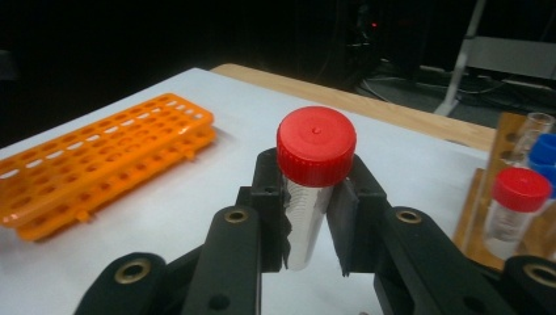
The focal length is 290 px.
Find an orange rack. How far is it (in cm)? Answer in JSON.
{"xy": [70, 173], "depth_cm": 30.4}
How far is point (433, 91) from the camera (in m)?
1.763
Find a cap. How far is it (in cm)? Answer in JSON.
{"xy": [315, 135], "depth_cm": 7.7}
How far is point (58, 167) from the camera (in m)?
0.314
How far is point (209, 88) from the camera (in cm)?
56.3
